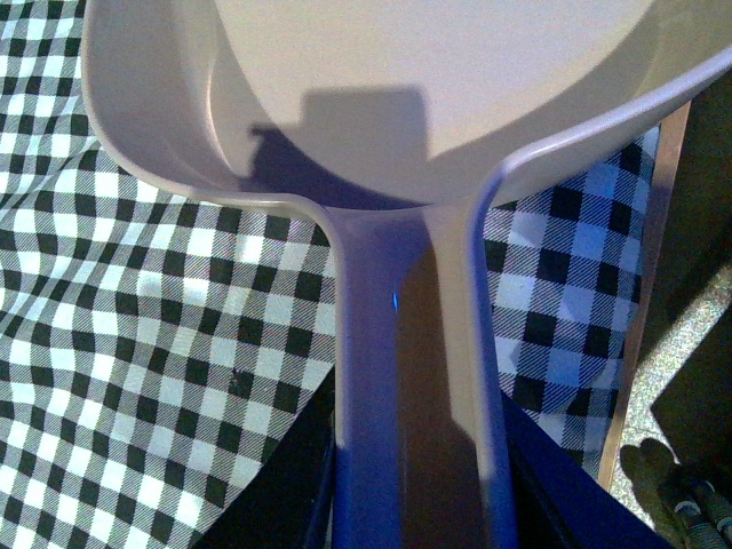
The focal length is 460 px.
Input: Find the depth of the spot at pixel 629,368.
A: 0.359 m
B: 0.163 m
Output: B: 0.163 m
Input: farther from camera: the spot at pixel 110,209 or the empty pan at 435,93?
A: the empty pan at 435,93
B: the spot at pixel 110,209
Output: B: the spot at pixel 110,209
Input: Please verify whether the lens is less than 0.09 m from the spot at pixel 273,41.
A: Yes
B: No
Output: B: No
Input: Estimate depth: the spot at pixel 598,34.
A: 0.147 m
B: 0.084 m
Output: A: 0.147 m
